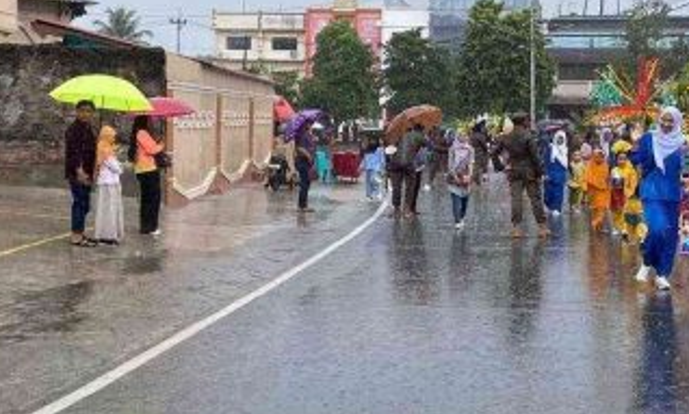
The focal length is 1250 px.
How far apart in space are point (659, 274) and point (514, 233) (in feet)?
20.4

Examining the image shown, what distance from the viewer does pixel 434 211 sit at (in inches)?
930

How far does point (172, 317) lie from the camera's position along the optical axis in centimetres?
1036

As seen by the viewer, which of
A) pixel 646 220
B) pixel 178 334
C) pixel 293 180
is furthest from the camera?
pixel 293 180

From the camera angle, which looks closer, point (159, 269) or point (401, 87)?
point (159, 269)

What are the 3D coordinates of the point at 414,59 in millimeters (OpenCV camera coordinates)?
(3859, -8070, 67998)

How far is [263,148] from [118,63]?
12343mm

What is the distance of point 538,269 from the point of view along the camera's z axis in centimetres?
1375

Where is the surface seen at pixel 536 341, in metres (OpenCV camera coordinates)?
(1.39, 0.97, 9.07)

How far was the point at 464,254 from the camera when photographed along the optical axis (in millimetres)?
15404

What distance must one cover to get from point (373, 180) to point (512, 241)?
1012cm

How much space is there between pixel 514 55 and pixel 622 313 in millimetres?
51502

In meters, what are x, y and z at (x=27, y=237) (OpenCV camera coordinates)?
(-4.12, 0.39, 16.31)

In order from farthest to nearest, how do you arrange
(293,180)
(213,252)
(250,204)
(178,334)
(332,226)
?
(293,180), (250,204), (332,226), (213,252), (178,334)

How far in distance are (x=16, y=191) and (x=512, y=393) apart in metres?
17.1

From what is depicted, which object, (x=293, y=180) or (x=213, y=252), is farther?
(x=293, y=180)

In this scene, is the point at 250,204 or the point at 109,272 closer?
the point at 109,272

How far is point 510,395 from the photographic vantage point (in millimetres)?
7246

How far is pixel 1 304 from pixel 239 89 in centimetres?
2118

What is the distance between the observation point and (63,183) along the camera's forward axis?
24.3 metres

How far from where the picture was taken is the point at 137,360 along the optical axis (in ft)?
27.7

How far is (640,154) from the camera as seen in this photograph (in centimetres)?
1184

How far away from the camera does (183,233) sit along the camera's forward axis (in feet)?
59.2
